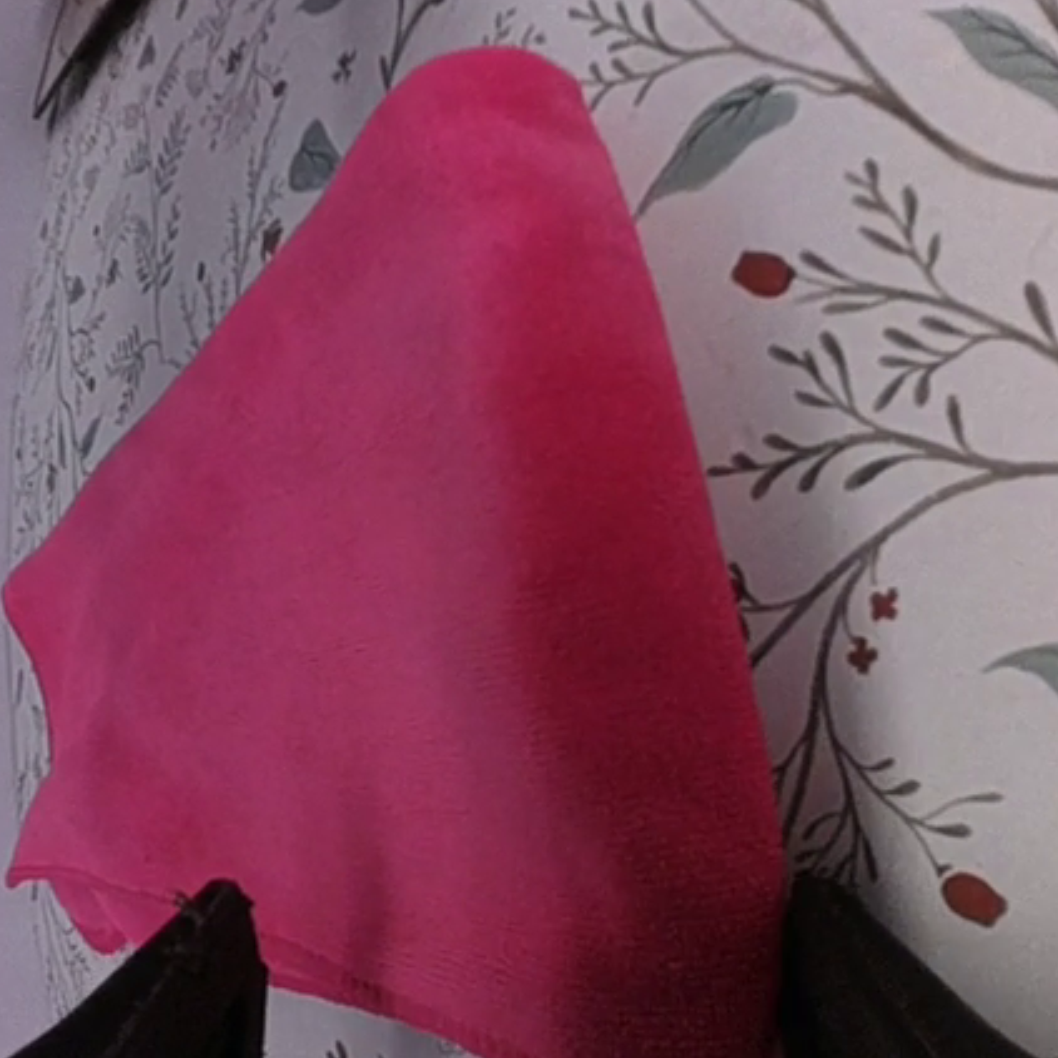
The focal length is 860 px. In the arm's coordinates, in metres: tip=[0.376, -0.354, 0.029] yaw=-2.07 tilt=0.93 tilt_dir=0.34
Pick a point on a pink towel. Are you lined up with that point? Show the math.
Pink towel: pixel (379, 625)
Spot straight below the gripper: (550, 915)
Gap right in the picture ≈ -0.044 m
Gap up in the picture ≈ 0.035 m
Picture right, in the arm's axes = (cos(yaw), sin(yaw)) = (cos(-2.07), sin(-2.07)) = (-0.479, -0.878)
Picture up, in the arm's axes = (-sin(yaw), cos(yaw)) = (0.878, -0.479)
Move = gap right × picture right + gap up × picture up = -0.044 × (-0.479, -0.878) + 0.035 × (0.878, -0.479) = (0.052, 0.022) m
Target = tip + move = (0.376, -0.354) + (0.052, 0.022) = (0.428, -0.332) m
Distance to move = √(0.052² + 0.022²) = 0.056 m
Lined up (within 0.02 m)? 0.056 ≥ 0.02, so no
